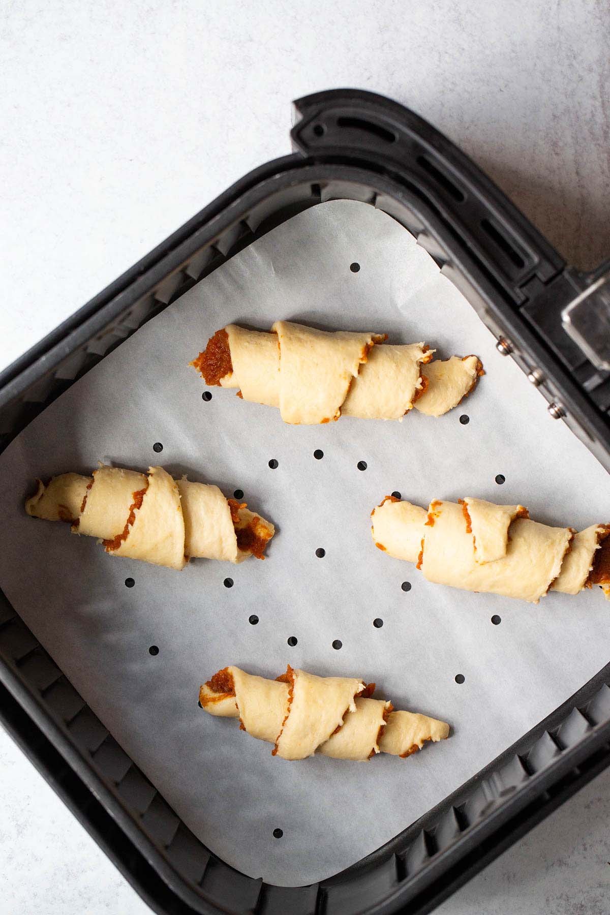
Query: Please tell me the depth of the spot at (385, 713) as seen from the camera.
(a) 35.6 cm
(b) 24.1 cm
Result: a
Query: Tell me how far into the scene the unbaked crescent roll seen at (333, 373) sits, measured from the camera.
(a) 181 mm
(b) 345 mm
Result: b
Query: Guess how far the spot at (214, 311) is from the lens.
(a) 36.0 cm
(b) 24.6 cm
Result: a
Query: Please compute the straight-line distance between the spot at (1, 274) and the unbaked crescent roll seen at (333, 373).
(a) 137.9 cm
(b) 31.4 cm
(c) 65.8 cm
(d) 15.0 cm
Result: d
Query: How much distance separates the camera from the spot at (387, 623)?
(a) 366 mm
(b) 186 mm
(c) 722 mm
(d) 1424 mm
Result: a
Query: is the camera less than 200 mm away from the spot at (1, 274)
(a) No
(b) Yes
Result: a
